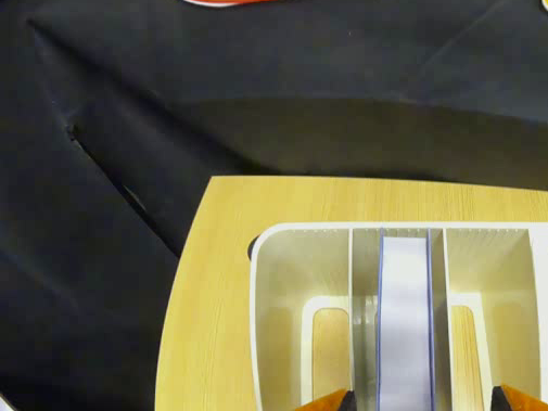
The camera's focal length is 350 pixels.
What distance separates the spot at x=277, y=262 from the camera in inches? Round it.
13
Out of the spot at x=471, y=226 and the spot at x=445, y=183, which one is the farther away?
spot at x=445, y=183
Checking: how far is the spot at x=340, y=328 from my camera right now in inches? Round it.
15
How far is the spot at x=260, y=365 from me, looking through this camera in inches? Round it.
10
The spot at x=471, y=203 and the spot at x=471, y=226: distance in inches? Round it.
9
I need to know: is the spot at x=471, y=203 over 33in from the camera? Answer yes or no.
No.
